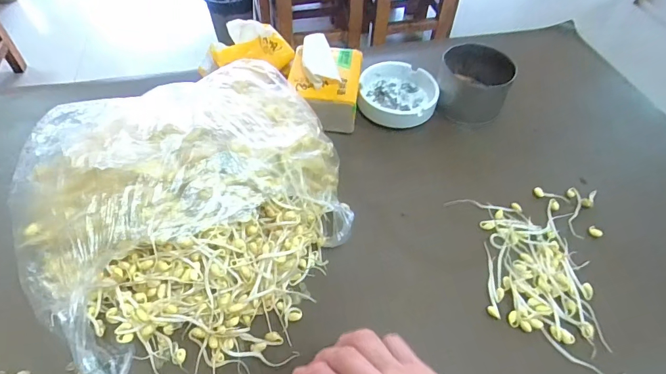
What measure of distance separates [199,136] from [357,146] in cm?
20.8

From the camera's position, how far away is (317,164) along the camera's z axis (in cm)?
38.5

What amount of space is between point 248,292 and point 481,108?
14.09 inches

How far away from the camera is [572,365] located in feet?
1.073

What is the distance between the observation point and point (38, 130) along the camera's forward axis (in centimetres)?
35.5

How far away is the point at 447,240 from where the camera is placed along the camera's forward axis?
40.8 centimetres

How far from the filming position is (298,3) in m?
2.029

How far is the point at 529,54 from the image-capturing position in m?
0.747

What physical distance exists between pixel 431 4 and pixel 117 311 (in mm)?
2082

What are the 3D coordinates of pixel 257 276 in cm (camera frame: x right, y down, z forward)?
(-6.2, 7.4, 33.4)

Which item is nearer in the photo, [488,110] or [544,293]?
[544,293]

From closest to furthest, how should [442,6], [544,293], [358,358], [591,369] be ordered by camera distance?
1. [358,358]
2. [591,369]
3. [544,293]
4. [442,6]

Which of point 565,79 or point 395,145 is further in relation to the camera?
point 565,79

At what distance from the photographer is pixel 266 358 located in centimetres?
32.2

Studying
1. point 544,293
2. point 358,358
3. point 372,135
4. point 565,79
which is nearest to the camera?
point 358,358

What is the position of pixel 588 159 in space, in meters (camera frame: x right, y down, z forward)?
(0.457, -0.049, 0.725)

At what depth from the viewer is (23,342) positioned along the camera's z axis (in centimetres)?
32.6

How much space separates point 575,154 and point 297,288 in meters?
0.639

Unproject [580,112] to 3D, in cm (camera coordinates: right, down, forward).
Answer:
(44.0, -13.3, 71.9)

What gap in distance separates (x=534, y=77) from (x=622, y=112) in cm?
18.4

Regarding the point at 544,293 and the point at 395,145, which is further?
the point at 395,145

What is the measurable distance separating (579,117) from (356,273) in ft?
1.812

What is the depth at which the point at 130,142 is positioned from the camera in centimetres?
33.4
